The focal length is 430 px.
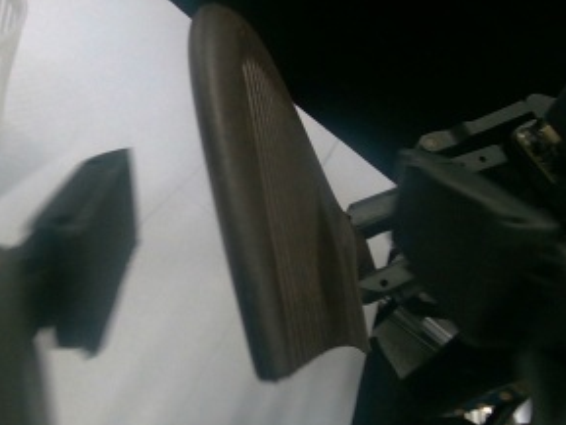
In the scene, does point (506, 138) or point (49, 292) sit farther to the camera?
point (506, 138)

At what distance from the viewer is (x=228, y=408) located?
0.251m

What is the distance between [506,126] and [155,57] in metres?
0.337

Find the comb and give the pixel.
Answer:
(275,198)

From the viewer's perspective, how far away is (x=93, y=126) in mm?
318

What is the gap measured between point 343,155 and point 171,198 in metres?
0.259

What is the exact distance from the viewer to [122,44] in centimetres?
40.3

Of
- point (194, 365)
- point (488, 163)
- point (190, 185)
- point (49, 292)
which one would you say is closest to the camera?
point (49, 292)

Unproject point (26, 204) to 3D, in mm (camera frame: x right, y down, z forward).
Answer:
(-160, -5, 250)

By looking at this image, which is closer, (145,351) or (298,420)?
(145,351)

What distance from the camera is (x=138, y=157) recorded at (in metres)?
0.327

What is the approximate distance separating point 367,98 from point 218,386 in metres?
0.461

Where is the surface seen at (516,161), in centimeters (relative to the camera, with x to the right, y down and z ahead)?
(10.3, -2.3, 20.1)

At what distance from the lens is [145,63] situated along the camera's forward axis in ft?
1.333

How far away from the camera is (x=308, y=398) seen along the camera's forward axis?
28.9 cm

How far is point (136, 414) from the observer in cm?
21.8

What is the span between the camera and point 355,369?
13.01 inches

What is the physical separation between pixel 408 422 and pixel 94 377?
249 mm
